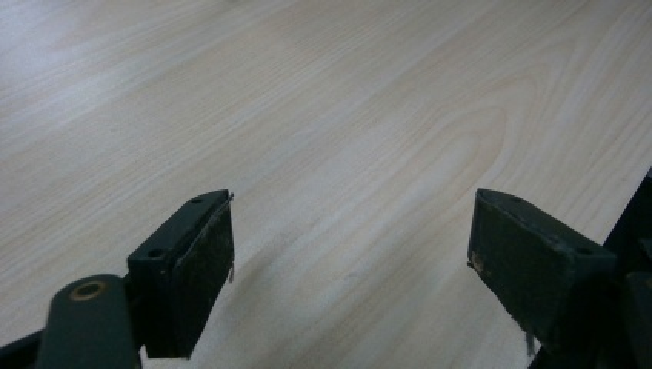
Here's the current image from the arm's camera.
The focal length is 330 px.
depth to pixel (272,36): 18 centimetres
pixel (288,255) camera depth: 12 centimetres
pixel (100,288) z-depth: 6 centimetres
